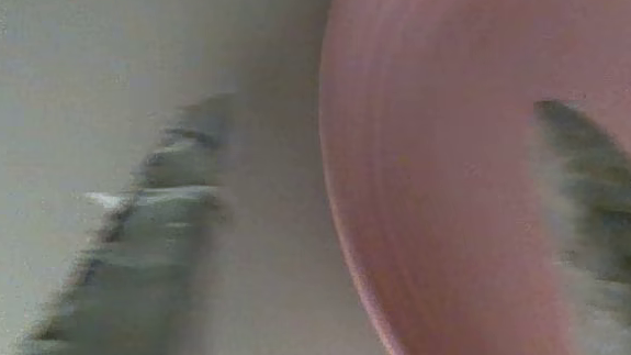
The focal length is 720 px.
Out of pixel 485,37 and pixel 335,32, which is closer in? Pixel 335,32, I think.
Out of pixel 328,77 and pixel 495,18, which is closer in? Pixel 328,77, I think.
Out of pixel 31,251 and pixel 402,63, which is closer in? Pixel 31,251, I think.
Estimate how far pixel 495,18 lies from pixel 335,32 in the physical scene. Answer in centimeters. Looks like 5.7 centimetres.
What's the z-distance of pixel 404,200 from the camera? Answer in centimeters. That's 16.7 centimetres.
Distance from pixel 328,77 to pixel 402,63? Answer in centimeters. Close to 2.7 centimetres.
